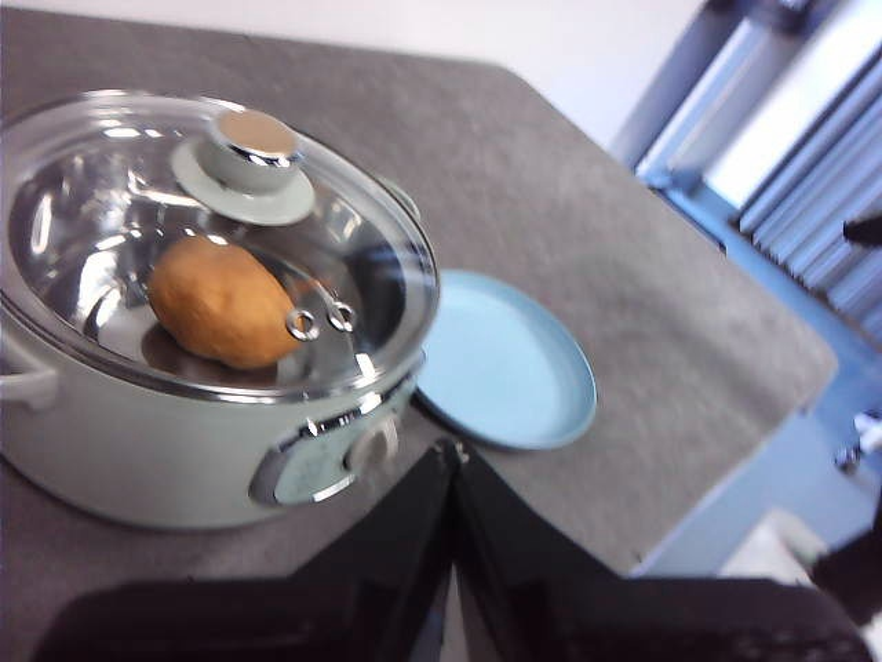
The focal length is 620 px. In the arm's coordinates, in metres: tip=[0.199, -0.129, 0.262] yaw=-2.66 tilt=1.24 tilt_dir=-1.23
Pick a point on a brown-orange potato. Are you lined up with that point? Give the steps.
Brown-orange potato: pixel (222, 301)
Spot straight below the gripper: below the image
Error right in the image ≈ -0.076 m
Error up in the image ≈ 0.190 m
Image right, in the arm's axes = (cos(yaw), sin(yaw)) = (cos(-2.66), sin(-2.66)) = (-0.886, -0.463)
Image up, in the arm's axes = (-sin(yaw), cos(yaw)) = (0.463, -0.886)
Move = error right × image right + error up × image up = -0.076 × (-0.886, -0.463) + 0.190 × (0.463, -0.886) = (0.155, -0.133) m
Target = tip + move = (0.199, -0.129) + (0.155, -0.133) = (0.354, -0.262) m
Distance to move = √(0.155² + (-0.133)²) = 0.204 m
Lined up (within 0.02 m)? 0.204 ≥ 0.02, so no
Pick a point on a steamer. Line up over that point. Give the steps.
Steamer: pixel (166, 414)
Spot straight below the gripper: below the image
Error right in the image ≈ -0.076 m
Error up in the image ≈ 0.096 m
Image right, in the arm's axes = (cos(yaw), sin(yaw)) = (cos(-2.66), sin(-2.66)) = (-0.886, -0.463)
Image up, in the arm's axes = (-sin(yaw), cos(yaw)) = (0.463, -0.886)
Move = error right × image right + error up × image up = -0.076 × (-0.886, -0.463) + 0.096 × (0.463, -0.886) = (0.112, -0.050) m
Target = tip + move = (0.199, -0.129) + (0.112, -0.050) = (0.311, -0.179) m
Distance to move = √(0.112² + (-0.050)²) = 0.123 m
Lined up to begin with (within 0.02 m)? 0.123 ≥ 0.02, so no
